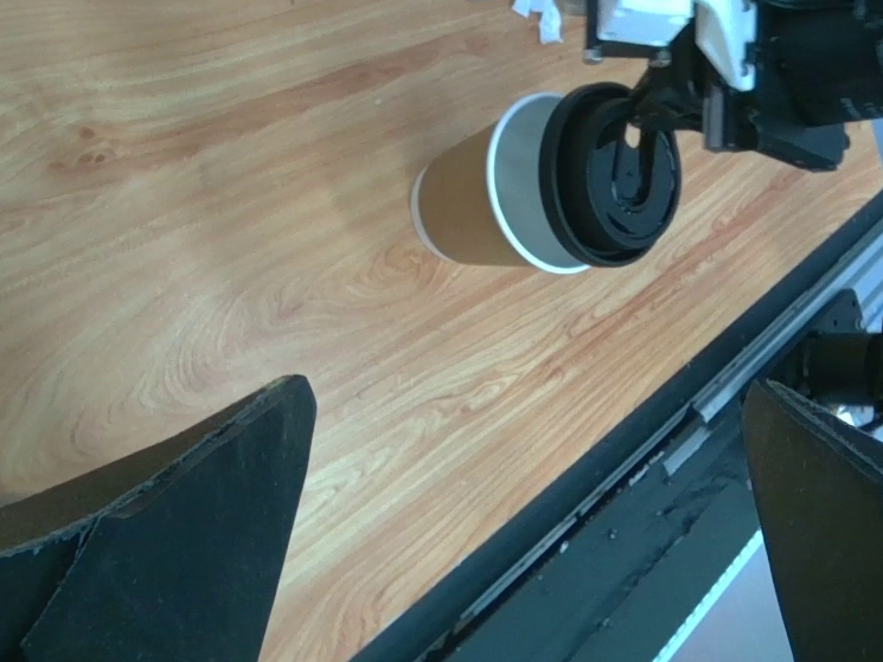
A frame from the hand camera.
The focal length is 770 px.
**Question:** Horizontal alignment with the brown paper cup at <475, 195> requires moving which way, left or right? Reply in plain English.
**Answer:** With respect to the fingers, the brown paper cup at <475, 195> is located on the left.

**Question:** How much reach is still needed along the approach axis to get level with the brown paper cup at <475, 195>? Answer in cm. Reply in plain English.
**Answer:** Only counting the approach direction, the brown paper cup at <475, 195> is forward of the fingertip plane by 19.0 centimetres.

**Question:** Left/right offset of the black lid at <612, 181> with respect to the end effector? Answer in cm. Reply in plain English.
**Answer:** The lateral move that lines the hand up with the black lid at <612, 181> is 3.6 centimetres to the right.

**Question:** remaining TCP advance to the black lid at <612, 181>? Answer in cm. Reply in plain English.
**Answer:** Counting only the direction the gripper points, the black lid at <612, 181> is ahead of the jaw tips by 18.7 centimetres.

